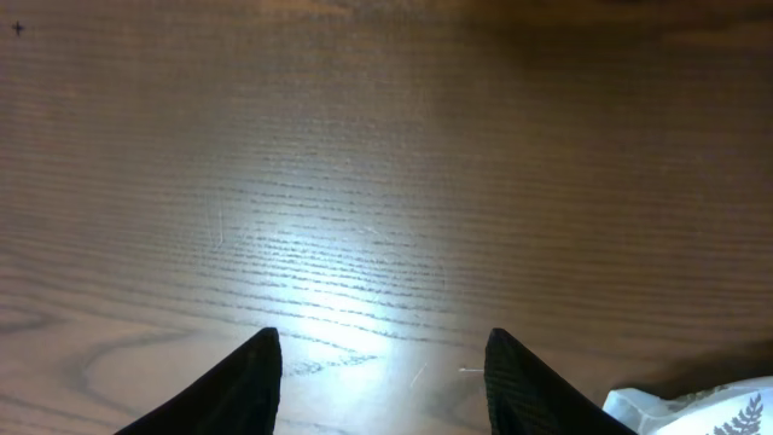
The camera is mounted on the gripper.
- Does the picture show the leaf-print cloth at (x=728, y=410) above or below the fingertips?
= below
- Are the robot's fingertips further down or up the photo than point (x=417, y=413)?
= up
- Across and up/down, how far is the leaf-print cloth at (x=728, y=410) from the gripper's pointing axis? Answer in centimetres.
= right: 18.0 / down: 10.6
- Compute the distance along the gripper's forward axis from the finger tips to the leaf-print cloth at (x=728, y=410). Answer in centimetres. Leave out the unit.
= 7.2
